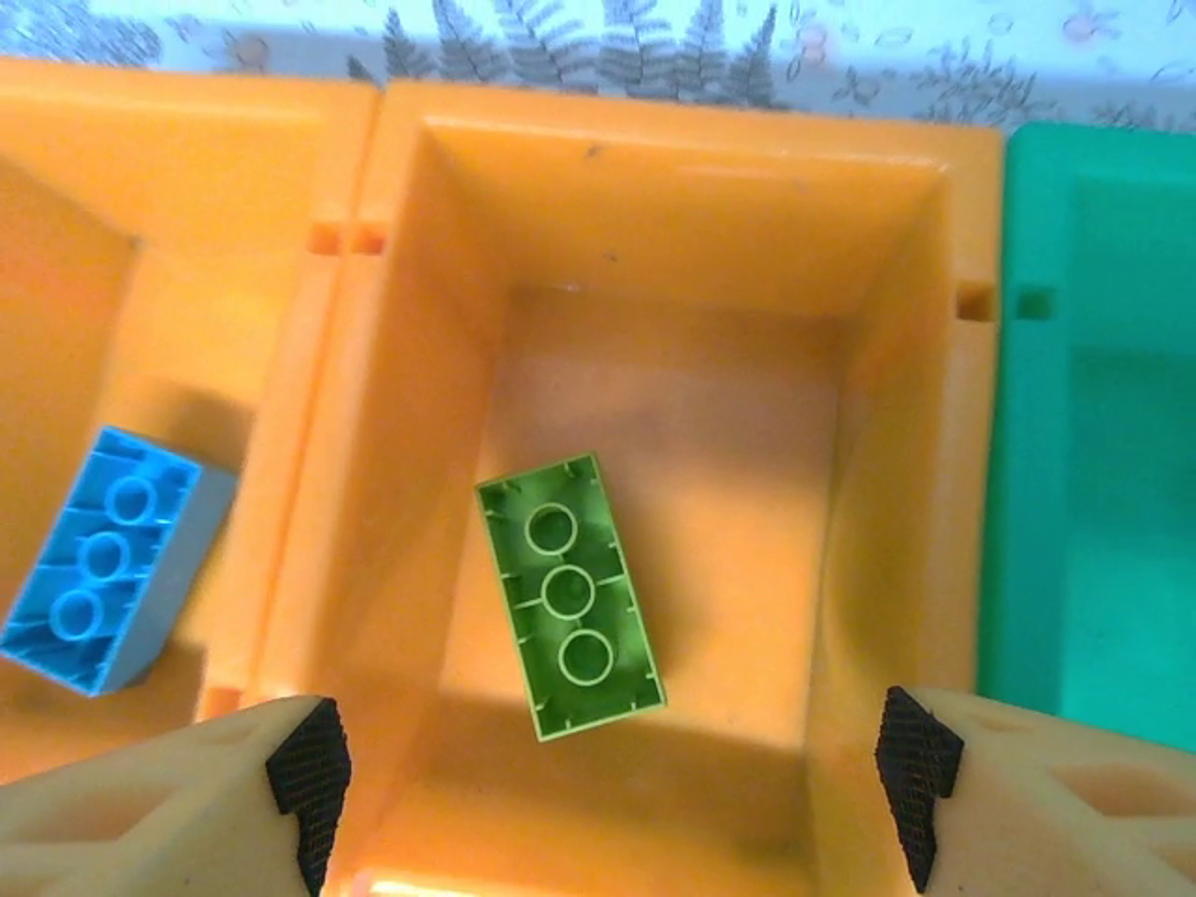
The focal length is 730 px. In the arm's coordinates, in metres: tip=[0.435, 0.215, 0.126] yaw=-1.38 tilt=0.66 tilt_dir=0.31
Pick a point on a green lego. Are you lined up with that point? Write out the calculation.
Green lego: pixel (570, 595)
Spot straight below the gripper: (642, 671)
Error right in the image ≈ -0.016 m
Error up in the image ≈ 0.018 m
Image right, in the arm's axes = (cos(yaw), sin(yaw)) = (cos(-1.38), sin(-1.38)) = (0.190, -0.982)
Image up, in the arm's axes = (-sin(yaw), cos(yaw)) = (0.982, 0.190)
Move = error right × image right + error up × image up = -0.016 × (0.190, -0.982) + 0.018 × (0.982, 0.190) = (0.015, 0.019) m
Target = tip + move = (0.435, 0.215) + (0.015, 0.019) = (0.450, 0.234) m
Distance to move = √(0.015² + 0.019²) = 0.024 m
Lined up (within 0.02 m)? 0.024 ≥ 0.02, so no
